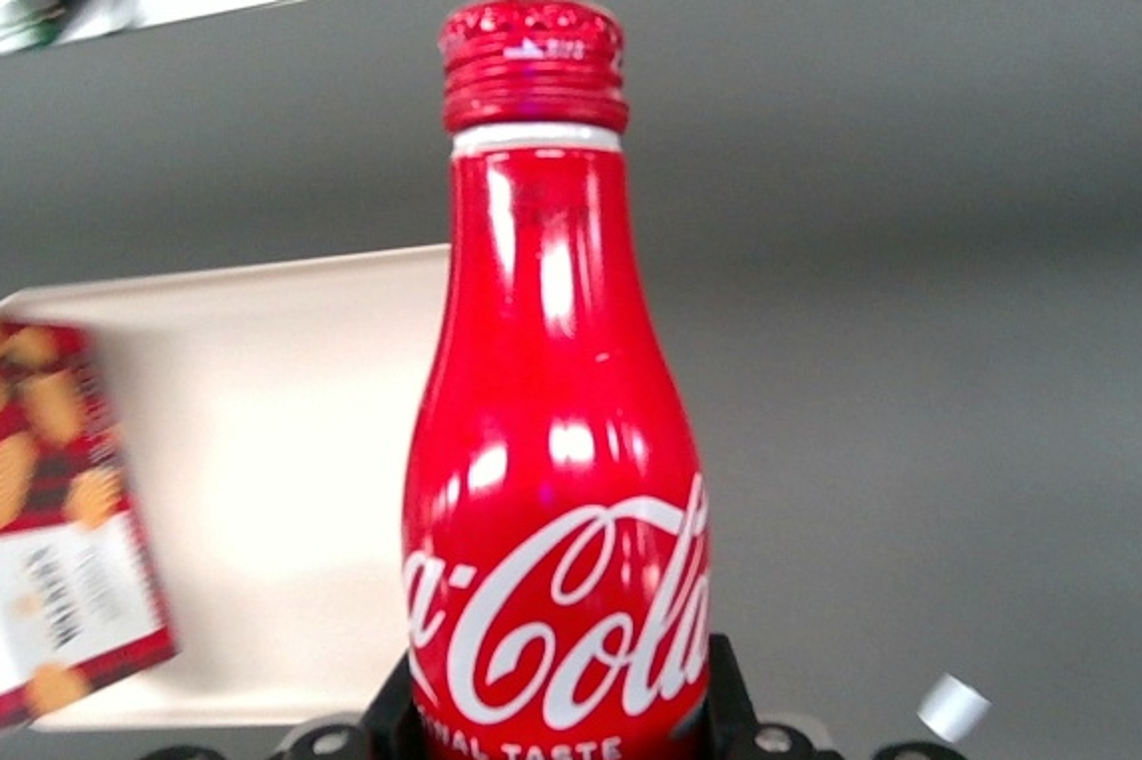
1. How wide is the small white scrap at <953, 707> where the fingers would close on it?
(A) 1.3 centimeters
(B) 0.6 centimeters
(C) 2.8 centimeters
(C) 2.8 centimeters
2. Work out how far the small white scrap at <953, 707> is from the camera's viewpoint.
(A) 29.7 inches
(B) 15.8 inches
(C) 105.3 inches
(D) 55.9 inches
(B) 15.8 inches
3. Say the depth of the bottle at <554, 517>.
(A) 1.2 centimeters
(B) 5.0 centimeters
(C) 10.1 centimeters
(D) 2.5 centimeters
(C) 10.1 centimeters
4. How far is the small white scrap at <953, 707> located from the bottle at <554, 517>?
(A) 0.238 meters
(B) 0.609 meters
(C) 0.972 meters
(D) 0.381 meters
(D) 0.381 meters
